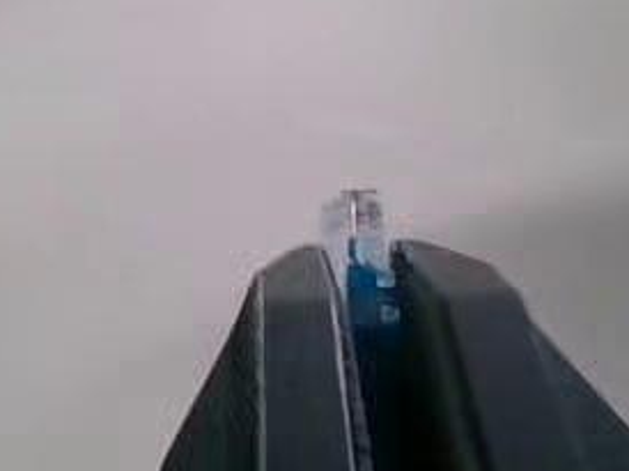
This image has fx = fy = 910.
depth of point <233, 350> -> 74 millimetres from the camera.
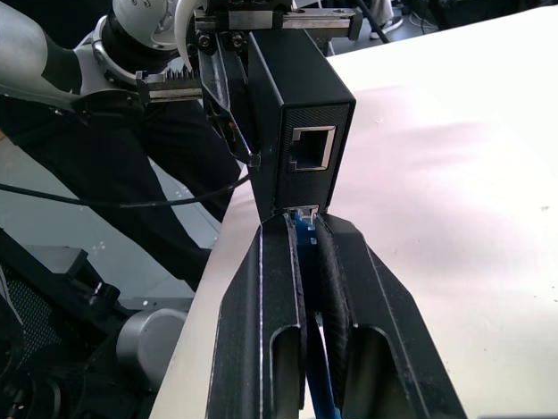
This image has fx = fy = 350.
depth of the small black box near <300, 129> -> 93 millimetres from the camera.
